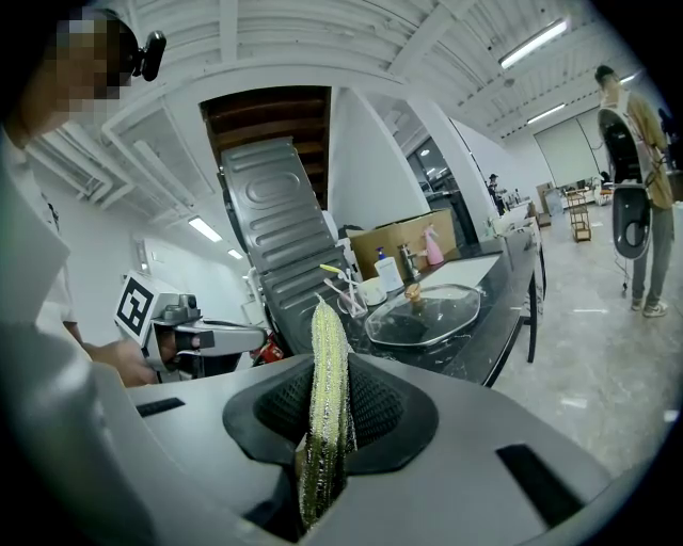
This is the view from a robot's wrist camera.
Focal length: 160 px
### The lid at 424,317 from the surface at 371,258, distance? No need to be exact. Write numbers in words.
Seventy-four centimetres.

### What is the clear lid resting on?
The clear lid is resting on a dark, marbled tabletop.

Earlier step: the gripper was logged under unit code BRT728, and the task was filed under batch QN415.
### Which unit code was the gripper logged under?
The gripper was logged under unit code BRT728.

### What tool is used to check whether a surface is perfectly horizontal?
A spirit level

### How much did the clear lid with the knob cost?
The photo can't show what the lid cost, so I can't tell.

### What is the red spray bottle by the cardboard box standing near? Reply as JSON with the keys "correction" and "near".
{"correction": "the spray bottle is pink, not red", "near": "a cardboard box and other bottles"}

